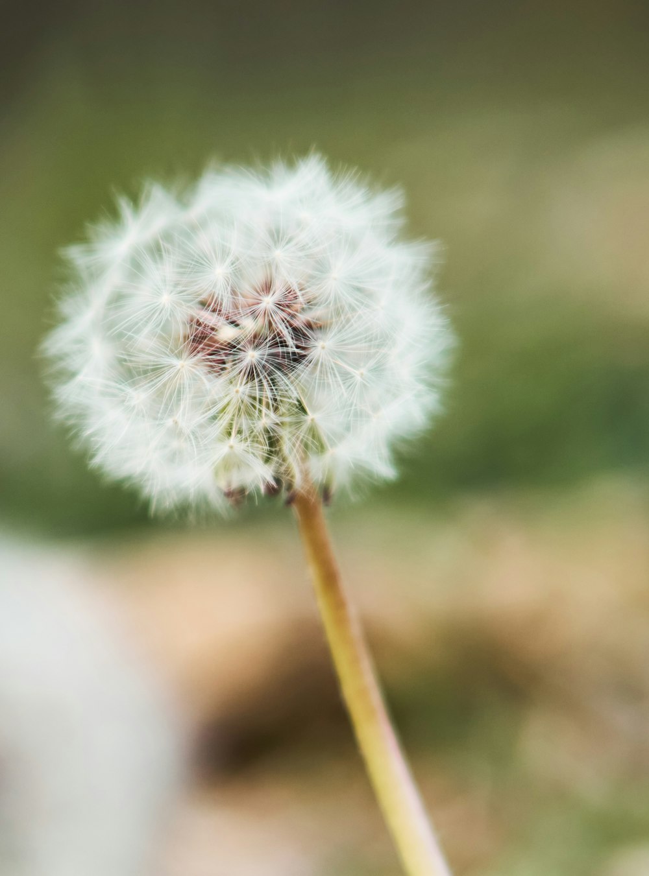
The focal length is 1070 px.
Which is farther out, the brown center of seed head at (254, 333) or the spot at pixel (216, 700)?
The spot at pixel (216, 700), by depth.
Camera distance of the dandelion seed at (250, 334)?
About 10.0 centimeters.
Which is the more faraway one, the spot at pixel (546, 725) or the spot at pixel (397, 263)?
The spot at pixel (546, 725) is the more distant one.
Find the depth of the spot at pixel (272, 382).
It's about 10.2 centimeters away.
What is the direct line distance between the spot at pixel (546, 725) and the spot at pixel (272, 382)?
About 6.4 centimeters.
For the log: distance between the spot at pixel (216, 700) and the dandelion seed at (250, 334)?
They're about 6.1 centimeters apart.
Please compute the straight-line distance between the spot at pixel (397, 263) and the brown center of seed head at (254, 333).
About 2.1 centimeters.
